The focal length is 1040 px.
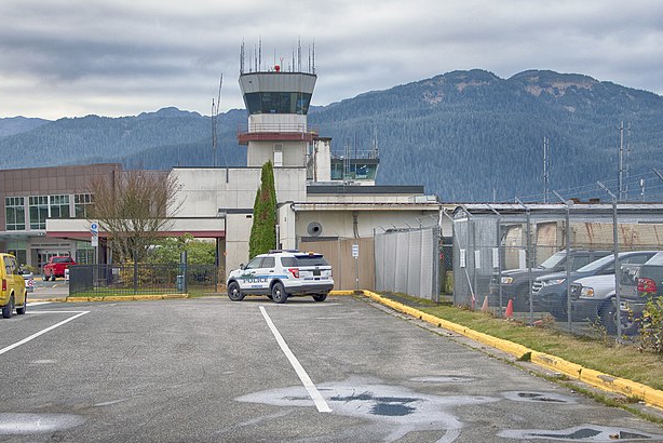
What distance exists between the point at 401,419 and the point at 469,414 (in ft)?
2.82

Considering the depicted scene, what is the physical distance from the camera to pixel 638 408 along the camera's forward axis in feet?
39.2

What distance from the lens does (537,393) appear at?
13083 millimetres

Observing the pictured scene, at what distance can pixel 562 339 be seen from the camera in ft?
59.7

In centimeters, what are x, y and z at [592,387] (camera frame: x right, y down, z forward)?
(343, 218, 1380)

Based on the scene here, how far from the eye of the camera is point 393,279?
38.9m

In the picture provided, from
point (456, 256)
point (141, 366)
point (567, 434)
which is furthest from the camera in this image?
point (456, 256)

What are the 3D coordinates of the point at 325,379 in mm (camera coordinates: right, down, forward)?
(-81, 2150, 14217)

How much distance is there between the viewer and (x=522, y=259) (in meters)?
27.9

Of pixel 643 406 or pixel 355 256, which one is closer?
pixel 643 406

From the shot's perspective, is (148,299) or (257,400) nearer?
(257,400)

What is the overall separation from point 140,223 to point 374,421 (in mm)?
41749

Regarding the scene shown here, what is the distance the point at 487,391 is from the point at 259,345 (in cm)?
709

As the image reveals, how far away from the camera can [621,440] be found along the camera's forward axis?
32.5 ft

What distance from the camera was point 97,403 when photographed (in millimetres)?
12185

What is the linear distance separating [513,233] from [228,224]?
24.7 metres

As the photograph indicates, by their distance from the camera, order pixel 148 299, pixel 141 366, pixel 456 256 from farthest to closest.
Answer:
pixel 148 299
pixel 456 256
pixel 141 366

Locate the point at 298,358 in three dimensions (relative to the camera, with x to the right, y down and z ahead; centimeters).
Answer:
(-54, 223, 1707)

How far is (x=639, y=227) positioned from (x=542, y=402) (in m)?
21.4

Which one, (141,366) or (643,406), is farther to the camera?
(141,366)

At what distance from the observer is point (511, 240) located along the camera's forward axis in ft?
114

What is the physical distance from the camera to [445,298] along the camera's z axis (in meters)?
32.0

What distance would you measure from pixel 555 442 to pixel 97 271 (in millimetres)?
39176
